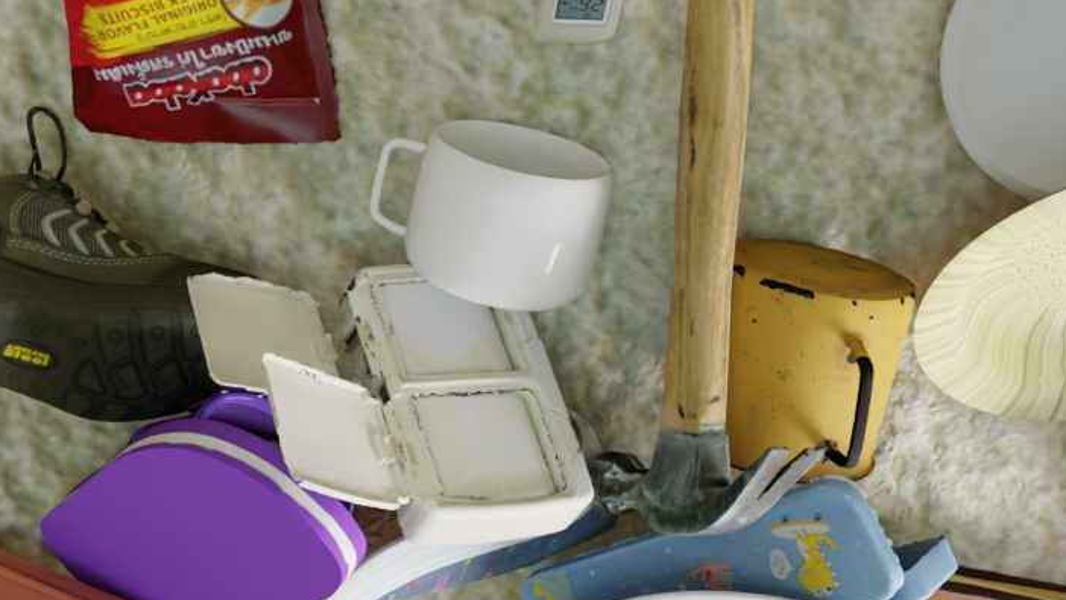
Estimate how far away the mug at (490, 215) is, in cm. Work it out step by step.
Edges: (370, 212), (608, 212)
Physical size ≈ 11.6 cm
Size in the image = 608 − 370 = 238 px
Focal length ≈ 1390 px
Distance from the camera = focal length × physical size ÷ size in the image = 1390 × 11.6 ÷ 238 = 67.7 cm
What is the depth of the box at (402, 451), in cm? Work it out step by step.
Edges: (190, 281), (587, 506)
Physical size ≈ 21.5 cm
Size in the image = √((587 − 190)² + (506 − 281)²) = 456 px
Distance from the camera = focal length × physical size ÷ size in the image = 1390 × 21.5 ÷ 456 = 65.5 cm
